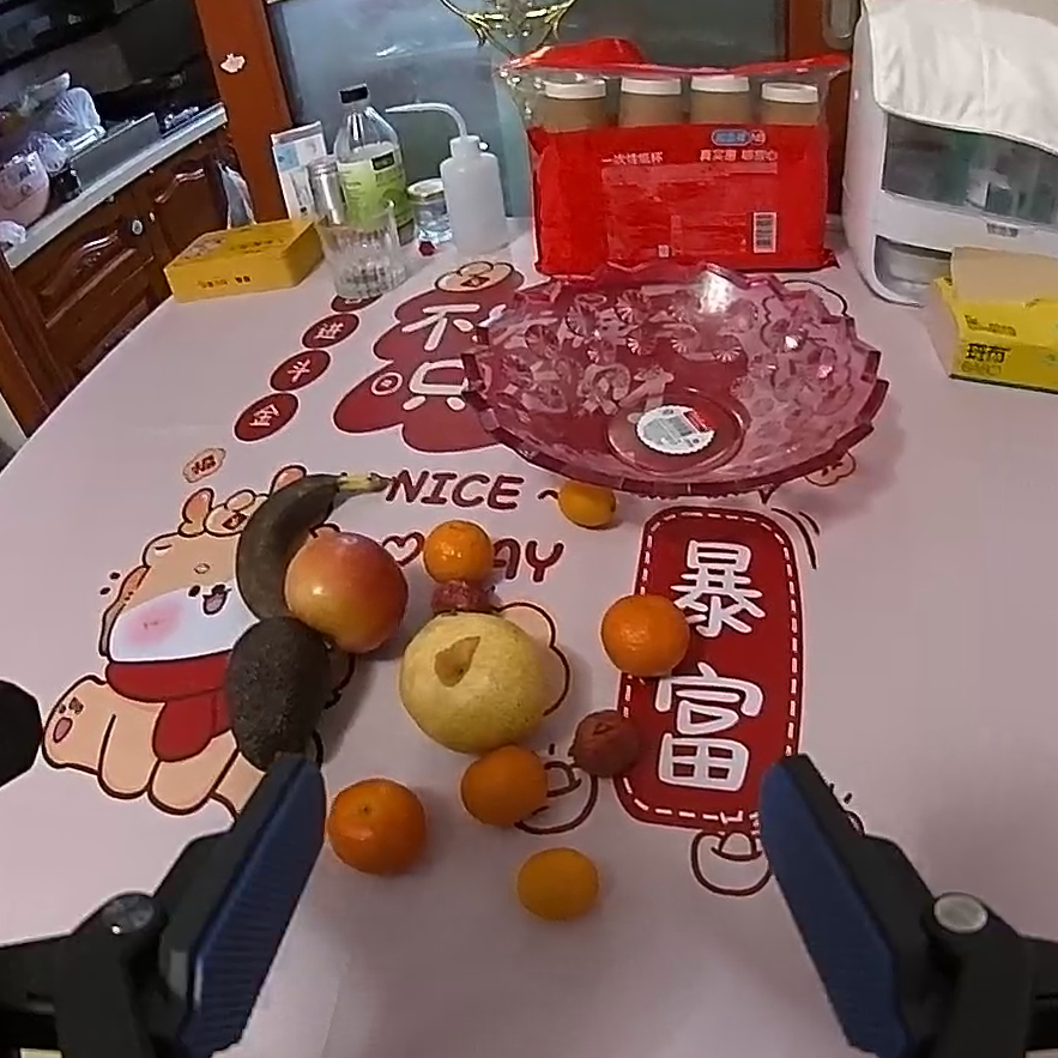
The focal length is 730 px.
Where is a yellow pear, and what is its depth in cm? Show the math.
Location: (476, 688)
Edge pixels: (399, 678), (550, 688)
Apparent span = sqrt((550 - 399)**2 + (688 - 678)**2) = 151 px
True span ~ 6.9 cm
Depth = focal length * true span / apparent span = 730 * 6.9 / 151 = 33.4 cm
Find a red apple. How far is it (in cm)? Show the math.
Location: (343, 580)
Edge pixels: (297, 552), (399, 624)
Apparent span = sqrt((399 - 297)**2 + (624 - 552)**2) = 125 px
True span ~ 6.7 cm
Depth = focal length * true span / apparent span = 730 * 6.7 / 125 = 39.1 cm
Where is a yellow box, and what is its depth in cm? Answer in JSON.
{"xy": [1008, 320], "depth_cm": 48.1}
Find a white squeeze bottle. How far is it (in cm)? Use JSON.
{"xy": [476, 201], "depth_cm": 69.0}
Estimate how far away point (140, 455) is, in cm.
56.0
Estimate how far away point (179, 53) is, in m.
1.657
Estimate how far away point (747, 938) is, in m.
0.280
